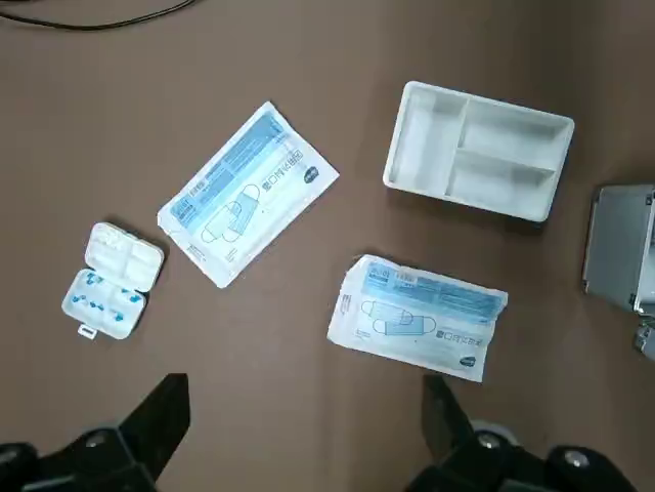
How far away does the partition at (479,151) sit from the point where this was shot (millimetres)? Format: JSON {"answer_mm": 570}
depth from camera for the small white pill box at (111,279)
Use millimetres. Format: JSON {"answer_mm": 598}
What distance is the surface at (622,125) from the camera at (millimetres)? Format: JSON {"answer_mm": 560}
Let me know the depth of the surface at (512,290). Use millimetres. Format: JSON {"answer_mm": 593}
distance camera the surface at (430,454)
Use millimetres. Format: JSON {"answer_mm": 629}
Would you say the surface at (434,353) sits under 800 mm away from the camera? Format: JSON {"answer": true}
